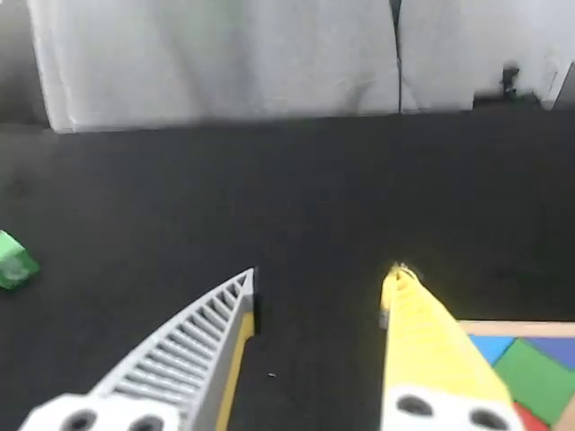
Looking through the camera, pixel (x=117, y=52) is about 48.2 centimeters away.
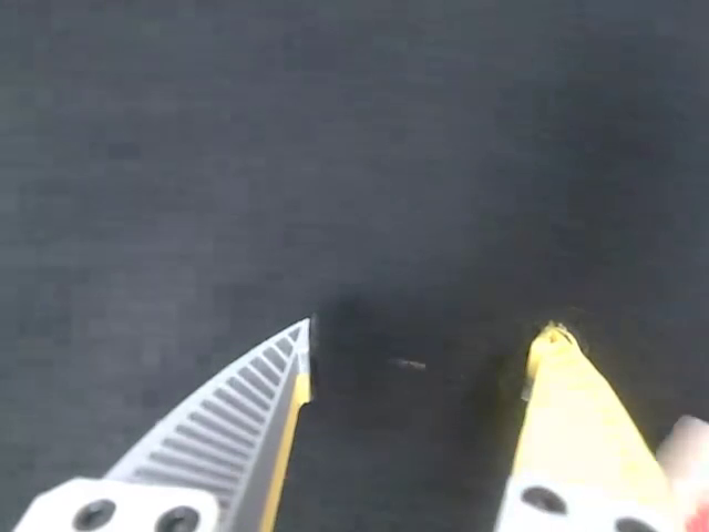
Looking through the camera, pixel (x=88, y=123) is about 11.9 centimeters away.
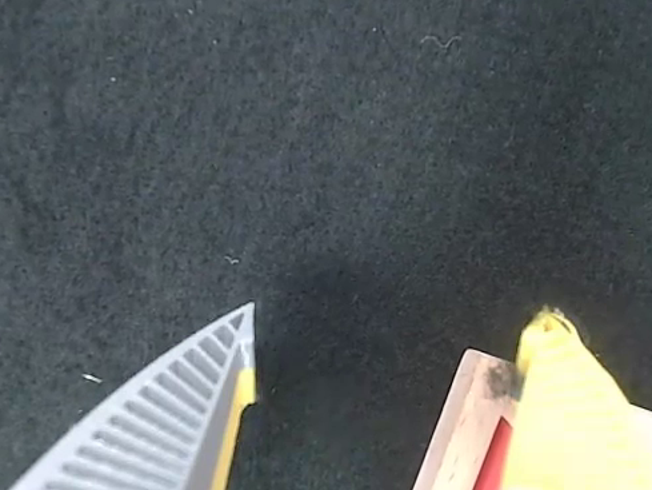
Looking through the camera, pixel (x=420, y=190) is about 15.2 centimeters away.
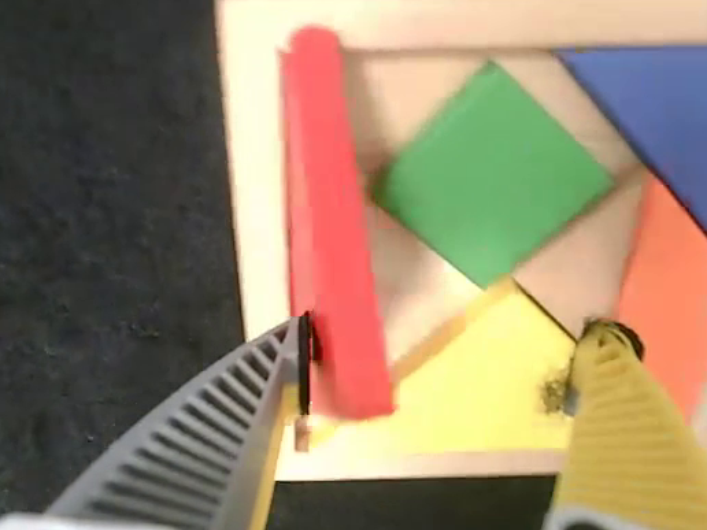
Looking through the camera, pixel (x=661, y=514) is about 8.2 centimeters away.
